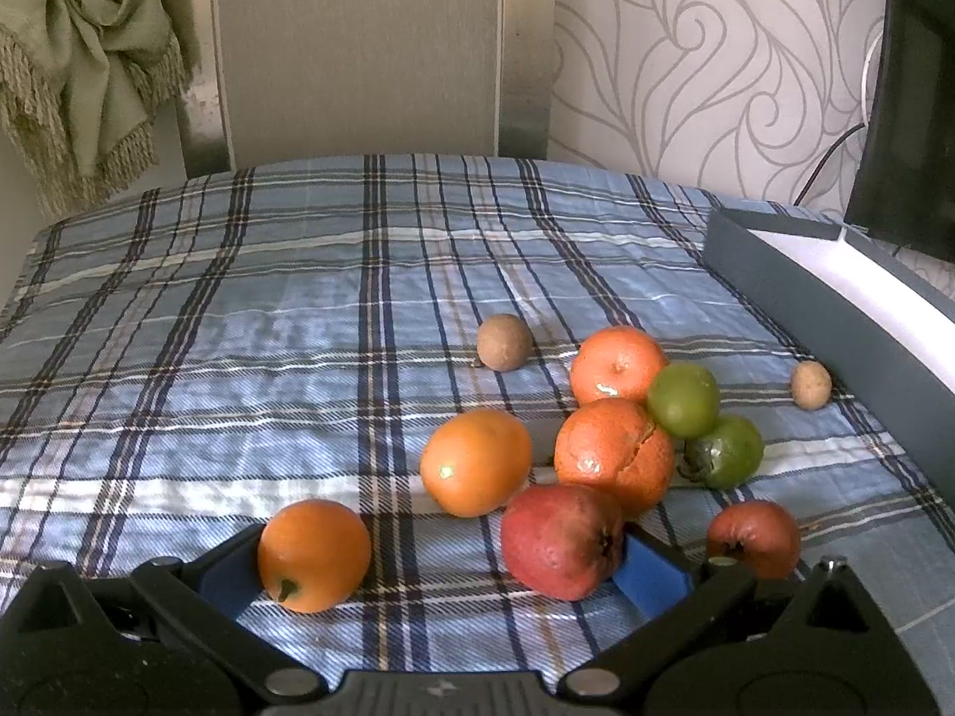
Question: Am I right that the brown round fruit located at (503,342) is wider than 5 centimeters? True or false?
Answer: false

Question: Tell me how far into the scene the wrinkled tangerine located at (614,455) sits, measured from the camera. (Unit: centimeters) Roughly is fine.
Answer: 15 centimeters

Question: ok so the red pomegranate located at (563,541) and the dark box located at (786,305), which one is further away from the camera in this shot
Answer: the dark box

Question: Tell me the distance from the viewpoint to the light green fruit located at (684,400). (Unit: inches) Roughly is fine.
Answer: 6 inches

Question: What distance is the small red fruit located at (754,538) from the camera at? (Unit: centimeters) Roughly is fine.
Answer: 12 centimeters

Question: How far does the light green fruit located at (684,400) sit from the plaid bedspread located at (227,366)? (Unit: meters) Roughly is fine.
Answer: 0.19 meters

